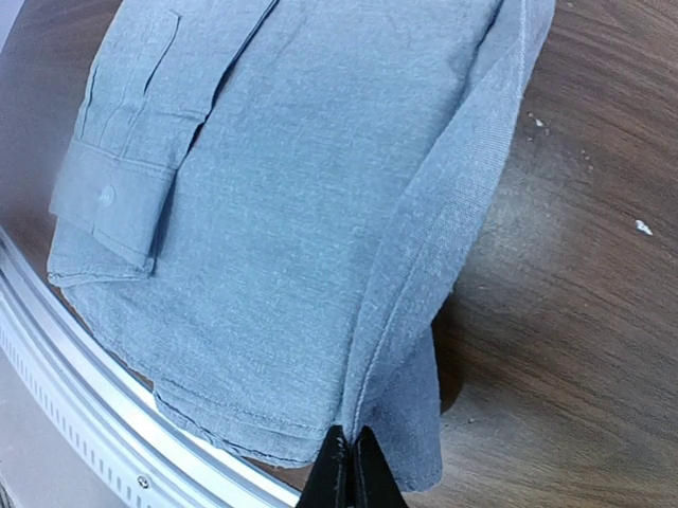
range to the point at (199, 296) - 165 mm
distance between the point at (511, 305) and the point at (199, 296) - 140 mm
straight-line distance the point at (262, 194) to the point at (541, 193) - 116 mm
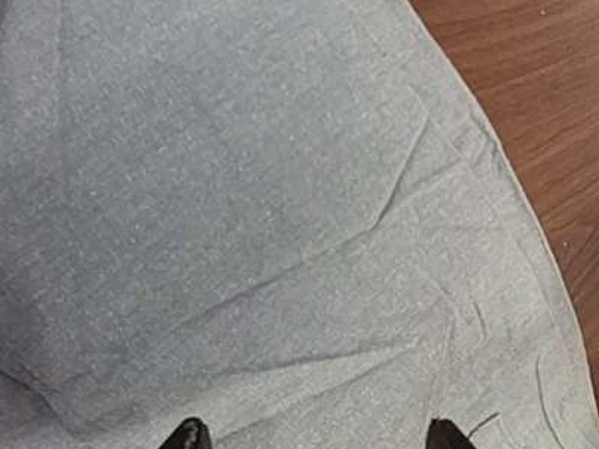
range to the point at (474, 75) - 233 mm
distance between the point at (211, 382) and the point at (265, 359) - 19 mm
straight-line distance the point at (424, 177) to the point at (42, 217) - 139 mm
